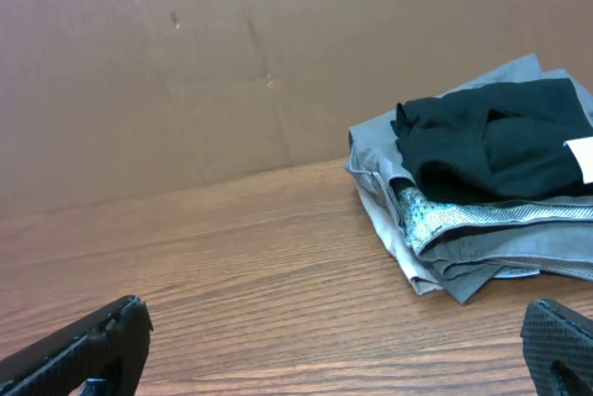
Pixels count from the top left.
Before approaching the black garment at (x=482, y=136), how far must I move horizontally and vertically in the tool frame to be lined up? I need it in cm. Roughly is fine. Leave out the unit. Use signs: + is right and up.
(12, -4)
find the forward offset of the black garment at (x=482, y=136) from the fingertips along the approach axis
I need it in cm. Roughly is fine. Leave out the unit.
24
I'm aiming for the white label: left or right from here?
right
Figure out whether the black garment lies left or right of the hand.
right
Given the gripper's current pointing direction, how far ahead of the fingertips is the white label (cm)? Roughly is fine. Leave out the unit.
21
